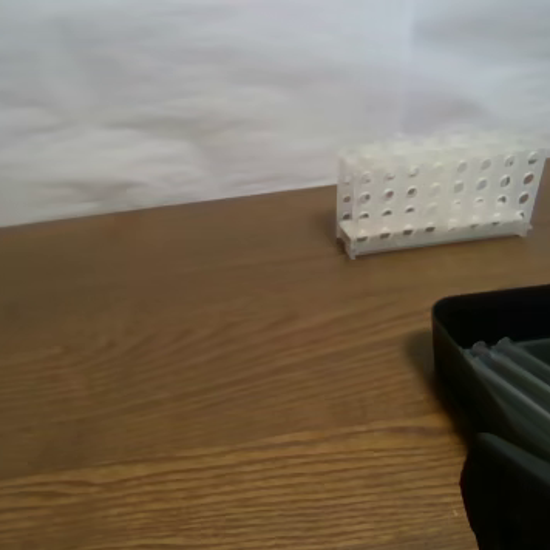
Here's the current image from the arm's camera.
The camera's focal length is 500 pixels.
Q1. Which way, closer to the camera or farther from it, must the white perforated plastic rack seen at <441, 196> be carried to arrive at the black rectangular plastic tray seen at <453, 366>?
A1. Closer.

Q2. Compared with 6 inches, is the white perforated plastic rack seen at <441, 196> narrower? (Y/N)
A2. Y.

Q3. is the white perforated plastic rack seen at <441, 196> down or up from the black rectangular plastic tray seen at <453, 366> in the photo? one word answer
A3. Up.

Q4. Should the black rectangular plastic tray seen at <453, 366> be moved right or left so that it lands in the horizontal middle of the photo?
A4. Left.

